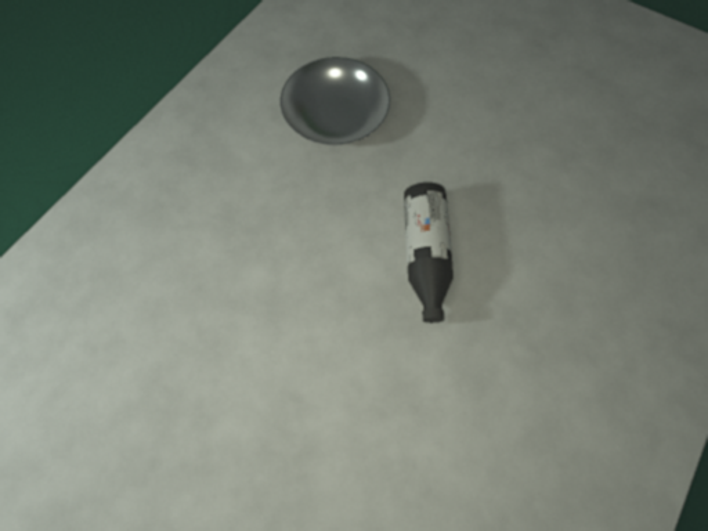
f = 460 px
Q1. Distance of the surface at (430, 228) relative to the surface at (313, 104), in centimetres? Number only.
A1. 32.7

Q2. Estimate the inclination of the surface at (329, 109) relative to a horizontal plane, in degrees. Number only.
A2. 0

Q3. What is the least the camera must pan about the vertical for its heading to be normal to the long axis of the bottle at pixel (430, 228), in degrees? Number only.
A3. 90

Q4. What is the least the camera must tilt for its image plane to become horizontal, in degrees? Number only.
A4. 22

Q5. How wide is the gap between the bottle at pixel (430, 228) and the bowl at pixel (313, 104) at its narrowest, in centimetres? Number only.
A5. 11.3

